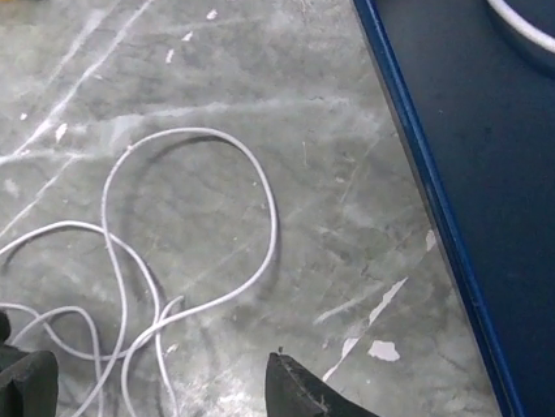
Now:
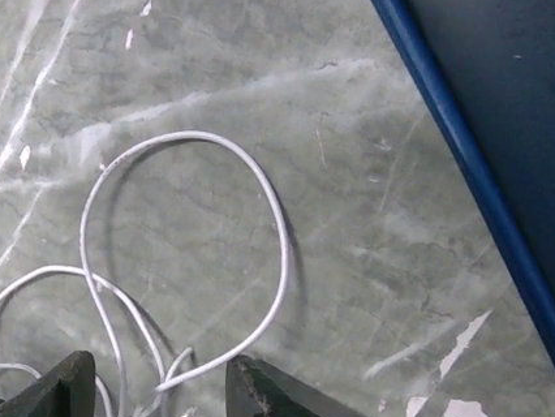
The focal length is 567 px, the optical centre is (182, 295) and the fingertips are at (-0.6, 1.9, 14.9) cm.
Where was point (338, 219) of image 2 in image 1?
[310, 206]
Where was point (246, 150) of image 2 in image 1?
[250, 149]
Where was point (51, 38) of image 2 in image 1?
[103, 43]
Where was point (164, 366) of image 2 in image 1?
[159, 310]
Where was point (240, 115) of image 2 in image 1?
[249, 123]
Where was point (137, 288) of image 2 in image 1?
[143, 246]
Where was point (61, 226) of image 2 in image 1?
[84, 190]
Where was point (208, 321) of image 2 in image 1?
[198, 276]
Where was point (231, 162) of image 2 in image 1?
[237, 156]
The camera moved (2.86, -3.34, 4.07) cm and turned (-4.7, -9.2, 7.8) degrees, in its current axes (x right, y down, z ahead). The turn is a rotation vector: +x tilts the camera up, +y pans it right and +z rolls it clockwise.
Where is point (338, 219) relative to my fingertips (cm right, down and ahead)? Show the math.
Match in image 1: (310, 206)
Lens distortion: small
Corrected for the turn = (310, 206) rotated by (4.7, 9.2, -7.8) degrees = (395, 128)
Parallax in y = 128 - 219 = -91 px
Pixels from centre = 128 - 295 = -167 px
Depth = (focal length * move down - pixels from centre * move ahead) / parallax = (567 * (-3.34) - (-167) * 4.07) / (-91) = (-1893.78 - (-679.69)) / (-91) = -1214.09 / (-91) = 13.3 cm
Right of the camera = (x - centre x) * depth / focal length = (338 - 182) * 13.3 / 567 = 3.7 cm
Down from the camera = (y - centre y) * depth / focal length = (219 - 295) * 13.3 / 567 = -1.8 cm
Offset = (right, down, depth) - fingertips = (3.7, -1.8, 13.3) - (-0.6, 1.9, 14.9) = (4.3, -3.7, -1.6) cm
If I closed now, would that point be between the fingertips? no
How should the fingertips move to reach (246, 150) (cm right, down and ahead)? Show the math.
Match in image 1: (250, 149)
Lens distortion: small
Corrected for the turn = (250, 149) rotated by (4.7, 9.2, -7.8) degrees = (323, 78)
Parallax in x = 323 - 246 = 77 px
Pixels from centre = 323 - 182 = 141 px
Depth = (focal length * move right - pixels from centre * move ahead) / parallax = (567 * 2.86 - 141 * 4.07) / 77 = (1621.62 - 573.87) / 77 = 1047.75 / 77 = 13.6 cm
Right of the camera = (x - centre x) * depth / focal length = (246 - 182) * 13.6 / 567 = 1.5 cm
Down from the camera = (y - centre y) * depth / focal length = (150 - 295) * 13.6 / 567 = -3.5 cm
Offset = (right, down, depth) - fingertips = (1.5, -3.5, 13.6) - (-0.6, 1.9, 14.9) = (2.1, -5.4, -1.3) cm
If I closed now, would that point be between the fingertips? no
